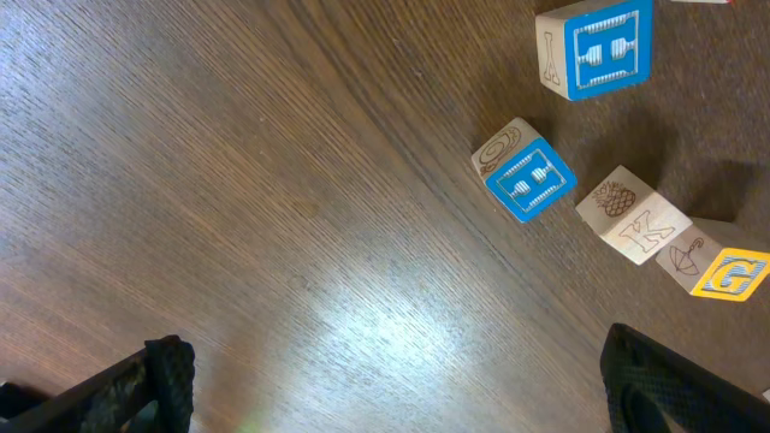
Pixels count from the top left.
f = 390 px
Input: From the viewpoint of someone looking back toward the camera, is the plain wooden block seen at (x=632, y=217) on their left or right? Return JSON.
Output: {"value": "left"}
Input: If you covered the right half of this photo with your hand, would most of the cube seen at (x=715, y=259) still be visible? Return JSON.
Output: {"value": "no"}
